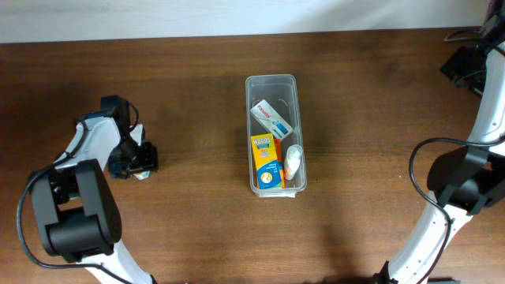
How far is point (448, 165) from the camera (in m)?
0.562
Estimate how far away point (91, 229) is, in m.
0.493
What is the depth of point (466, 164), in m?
0.520
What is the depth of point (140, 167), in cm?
83.7
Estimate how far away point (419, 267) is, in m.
0.649
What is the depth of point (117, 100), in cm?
77.6
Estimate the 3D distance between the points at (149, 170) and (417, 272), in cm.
60.5
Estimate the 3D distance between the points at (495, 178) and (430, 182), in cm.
9.3
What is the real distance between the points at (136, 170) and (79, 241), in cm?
35.6
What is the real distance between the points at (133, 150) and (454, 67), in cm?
70.3
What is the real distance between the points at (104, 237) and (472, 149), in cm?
53.5
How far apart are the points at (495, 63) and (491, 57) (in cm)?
1.6
